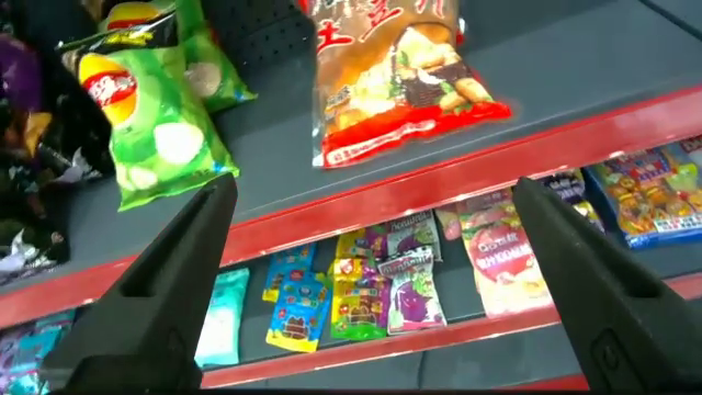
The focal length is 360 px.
Prompt: Distance from camera to the spot at (x=626, y=198) minus distance to the spot at (x=434, y=194): what is it in cm?
Response: Roughly 29.3 cm.

Prompt: I want to know how far the spot at (x=170, y=76) is from the camera. Give it in cm.
Response: Roughly 39.9 cm.

Prompt: Checking: how far is the spot at (x=519, y=66) from my camera right now in cm?
Response: 35.4 cm, roughly.

Prompt: Depth to the spot at (x=245, y=70), please. Give it in cm.
Response: The depth is 54.6 cm.

Prompt: What distance separates the spot at (x=313, y=319) from the camera in cm?
Response: The camera is 71.2 cm from the spot at (x=313, y=319).

Prompt: Taking 80 cm as the threshold, is the spot at (x=545, y=302) beyond it from the camera? True or false?
Response: false

Prompt: What distance separates the spot at (x=434, y=194) from the spot at (x=313, y=319) in cm?
Response: Best guess: 47.4 cm.

Prompt: Between the spot at (x=170, y=76) and the spot at (x=626, y=198), what's the distance in cm?
Response: Straight line: 72.1 cm.

